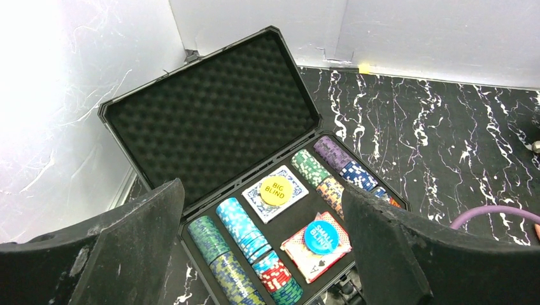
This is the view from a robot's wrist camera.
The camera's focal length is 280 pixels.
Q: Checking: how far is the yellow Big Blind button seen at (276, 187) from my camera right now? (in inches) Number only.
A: 17.4
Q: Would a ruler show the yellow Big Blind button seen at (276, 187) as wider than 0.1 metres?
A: No
